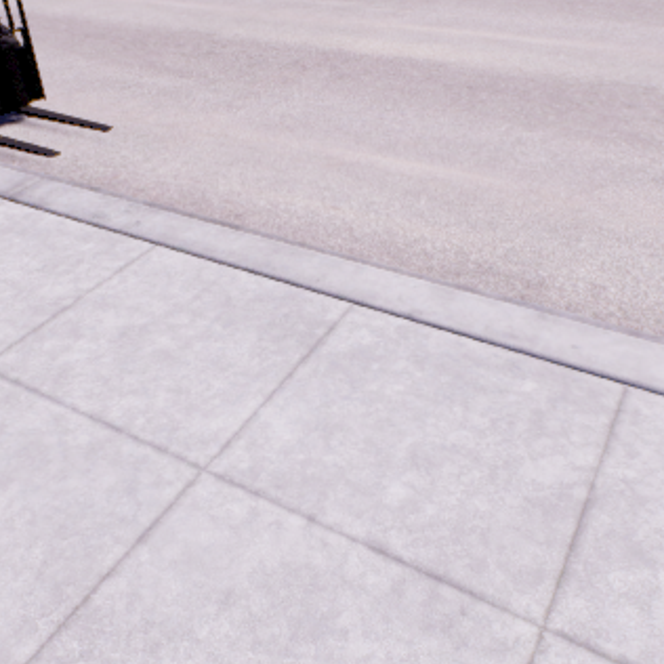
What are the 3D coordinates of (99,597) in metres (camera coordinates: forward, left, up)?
(2.02, 0.74, -0.84)

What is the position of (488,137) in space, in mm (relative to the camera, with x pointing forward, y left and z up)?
(5759, -1249, 1564)

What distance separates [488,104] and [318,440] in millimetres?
4756

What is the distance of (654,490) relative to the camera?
2.43 metres

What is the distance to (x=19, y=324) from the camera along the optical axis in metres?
3.18

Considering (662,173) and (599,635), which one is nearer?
(599,635)

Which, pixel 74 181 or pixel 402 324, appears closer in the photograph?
pixel 402 324

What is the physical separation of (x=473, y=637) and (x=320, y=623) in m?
0.45

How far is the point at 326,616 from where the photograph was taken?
6.55 ft

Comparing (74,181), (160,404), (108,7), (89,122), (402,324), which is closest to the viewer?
(160,404)

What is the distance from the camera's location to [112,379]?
2.86 metres

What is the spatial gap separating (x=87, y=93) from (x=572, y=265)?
5124mm

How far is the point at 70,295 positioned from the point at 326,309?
1.33 metres

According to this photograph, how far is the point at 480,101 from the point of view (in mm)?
6447

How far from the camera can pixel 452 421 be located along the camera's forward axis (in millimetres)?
2695

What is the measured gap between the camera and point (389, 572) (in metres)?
2.13

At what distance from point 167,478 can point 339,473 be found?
64 centimetres

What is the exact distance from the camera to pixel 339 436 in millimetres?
2615

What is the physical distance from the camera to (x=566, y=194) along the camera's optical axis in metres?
4.92

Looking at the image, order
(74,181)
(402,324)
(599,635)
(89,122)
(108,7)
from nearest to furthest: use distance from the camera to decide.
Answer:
(599,635) → (402,324) → (74,181) → (89,122) → (108,7)

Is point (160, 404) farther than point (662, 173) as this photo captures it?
No

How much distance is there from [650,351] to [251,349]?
5.68 ft

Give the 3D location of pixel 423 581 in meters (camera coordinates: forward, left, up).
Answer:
(2.11, -0.28, -0.79)
